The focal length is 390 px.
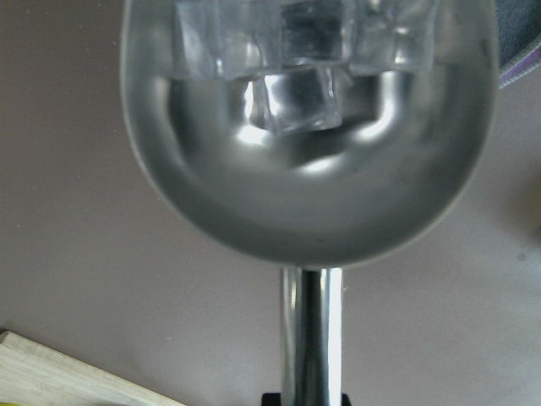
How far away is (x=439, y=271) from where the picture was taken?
15.92 inches

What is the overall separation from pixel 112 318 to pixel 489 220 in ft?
1.250

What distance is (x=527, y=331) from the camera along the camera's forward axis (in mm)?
482

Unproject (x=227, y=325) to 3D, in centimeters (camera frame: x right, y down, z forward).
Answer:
(-4.7, 13.2, 41.9)

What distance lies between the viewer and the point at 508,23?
0.845 feet

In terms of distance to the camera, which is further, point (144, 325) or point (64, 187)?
point (144, 325)

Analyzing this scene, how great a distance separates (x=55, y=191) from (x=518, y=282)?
46.6cm

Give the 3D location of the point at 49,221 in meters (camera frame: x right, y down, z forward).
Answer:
(-0.182, 0.016, 0.321)

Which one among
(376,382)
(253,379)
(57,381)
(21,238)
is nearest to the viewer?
(21,238)

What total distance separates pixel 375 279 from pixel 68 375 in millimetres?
341

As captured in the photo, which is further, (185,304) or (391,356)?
(391,356)

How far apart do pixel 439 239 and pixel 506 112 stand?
0.430ft

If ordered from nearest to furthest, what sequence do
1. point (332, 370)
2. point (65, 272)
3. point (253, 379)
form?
point (332, 370) < point (65, 272) < point (253, 379)

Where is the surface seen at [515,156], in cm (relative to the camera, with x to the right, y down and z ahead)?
(20.6, -3.8, 33.0)

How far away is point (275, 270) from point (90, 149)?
0.195 m

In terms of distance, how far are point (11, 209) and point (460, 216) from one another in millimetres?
386

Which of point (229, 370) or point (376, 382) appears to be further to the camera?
point (376, 382)

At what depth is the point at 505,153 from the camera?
1.074 feet

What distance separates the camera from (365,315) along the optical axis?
434 mm

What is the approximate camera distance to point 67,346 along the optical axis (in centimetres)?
41.4

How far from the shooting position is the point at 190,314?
40.2 cm

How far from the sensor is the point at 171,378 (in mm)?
464

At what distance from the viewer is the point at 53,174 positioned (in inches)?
11.70
